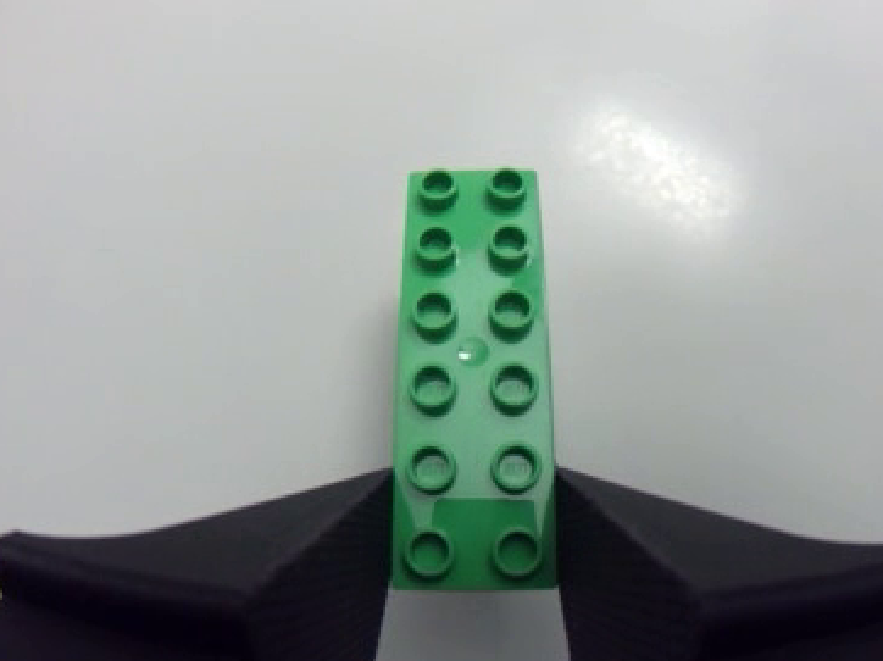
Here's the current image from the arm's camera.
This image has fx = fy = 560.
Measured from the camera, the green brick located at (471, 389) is 107 mm away.
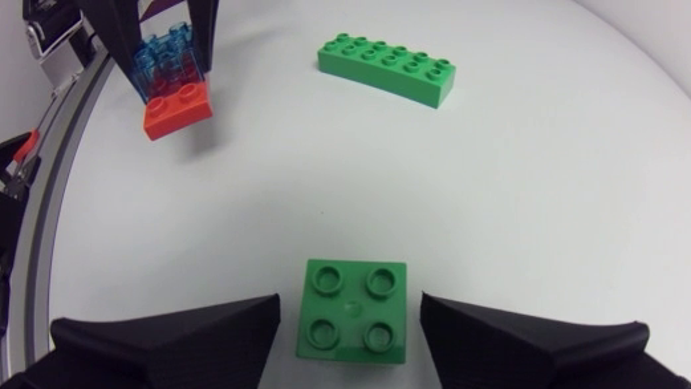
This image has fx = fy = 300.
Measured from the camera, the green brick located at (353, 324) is 85 mm away.
